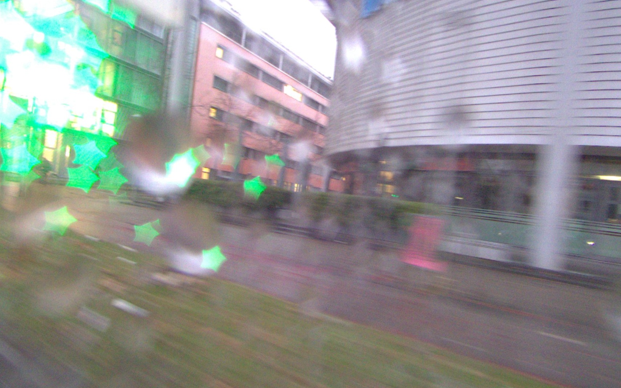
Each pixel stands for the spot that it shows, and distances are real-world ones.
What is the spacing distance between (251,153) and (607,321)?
45811mm

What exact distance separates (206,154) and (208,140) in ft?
5.80

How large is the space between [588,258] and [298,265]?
404 inches

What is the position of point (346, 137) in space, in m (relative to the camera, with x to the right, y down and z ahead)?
(1.81, -2.72, 18.03)

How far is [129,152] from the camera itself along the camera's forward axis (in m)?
34.2

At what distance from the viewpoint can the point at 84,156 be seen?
102 ft

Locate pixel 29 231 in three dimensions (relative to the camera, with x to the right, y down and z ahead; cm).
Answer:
(-356, 46, 452)

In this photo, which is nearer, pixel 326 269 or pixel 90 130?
pixel 326 269

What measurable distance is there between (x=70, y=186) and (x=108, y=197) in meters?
6.65

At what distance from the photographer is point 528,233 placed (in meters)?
12.5

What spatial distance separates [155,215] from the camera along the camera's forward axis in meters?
13.6

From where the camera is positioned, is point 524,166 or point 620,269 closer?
point 620,269

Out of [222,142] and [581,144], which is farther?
[222,142]

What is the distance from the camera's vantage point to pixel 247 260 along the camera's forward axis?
7.25m

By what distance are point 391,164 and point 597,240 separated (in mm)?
7966

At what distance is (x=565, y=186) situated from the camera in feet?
30.3

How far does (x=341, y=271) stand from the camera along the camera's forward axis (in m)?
7.01

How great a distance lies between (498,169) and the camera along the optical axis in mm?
13688

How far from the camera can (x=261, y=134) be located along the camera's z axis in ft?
167

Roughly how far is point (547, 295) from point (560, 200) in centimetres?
352

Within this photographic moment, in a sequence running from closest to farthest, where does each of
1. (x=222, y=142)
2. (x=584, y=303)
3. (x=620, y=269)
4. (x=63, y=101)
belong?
(x=63, y=101), (x=584, y=303), (x=620, y=269), (x=222, y=142)

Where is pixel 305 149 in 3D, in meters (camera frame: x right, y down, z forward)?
(-0.23, -1.96, 16.41)

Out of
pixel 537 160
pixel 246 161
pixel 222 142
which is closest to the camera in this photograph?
pixel 537 160
